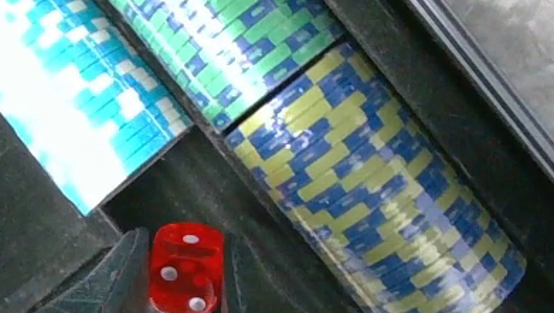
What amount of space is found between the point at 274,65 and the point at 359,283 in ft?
0.180

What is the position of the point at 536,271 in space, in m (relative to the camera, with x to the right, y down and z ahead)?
(0.058, 0.026, 0.146)

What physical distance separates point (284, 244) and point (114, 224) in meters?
0.050

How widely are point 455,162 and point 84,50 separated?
0.092 meters

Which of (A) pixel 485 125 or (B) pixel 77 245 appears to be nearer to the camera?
(A) pixel 485 125

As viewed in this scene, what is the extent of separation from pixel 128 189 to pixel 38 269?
52 millimetres

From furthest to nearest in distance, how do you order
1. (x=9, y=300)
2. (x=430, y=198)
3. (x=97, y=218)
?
(x=9, y=300), (x=97, y=218), (x=430, y=198)

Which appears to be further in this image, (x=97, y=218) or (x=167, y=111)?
(x=97, y=218)

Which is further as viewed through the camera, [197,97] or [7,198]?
[7,198]

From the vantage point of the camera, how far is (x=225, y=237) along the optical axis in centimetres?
15.7

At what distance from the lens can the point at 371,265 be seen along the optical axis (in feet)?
0.462

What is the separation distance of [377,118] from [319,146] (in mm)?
14

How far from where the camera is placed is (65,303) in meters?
0.092

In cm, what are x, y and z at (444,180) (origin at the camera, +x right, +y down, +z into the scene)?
(3.7, 0.5, 14.2)

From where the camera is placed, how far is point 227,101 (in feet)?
0.459

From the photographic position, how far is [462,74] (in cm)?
13.2

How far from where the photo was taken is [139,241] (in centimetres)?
13.5

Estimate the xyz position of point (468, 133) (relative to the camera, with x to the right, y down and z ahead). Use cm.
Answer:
(4.1, -0.5, 13.9)

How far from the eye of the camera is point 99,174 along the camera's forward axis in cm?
15.0

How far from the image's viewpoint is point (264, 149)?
141 millimetres

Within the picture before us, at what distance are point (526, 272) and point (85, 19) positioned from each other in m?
0.124

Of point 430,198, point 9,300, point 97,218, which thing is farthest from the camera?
point 9,300

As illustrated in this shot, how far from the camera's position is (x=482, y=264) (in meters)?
0.139
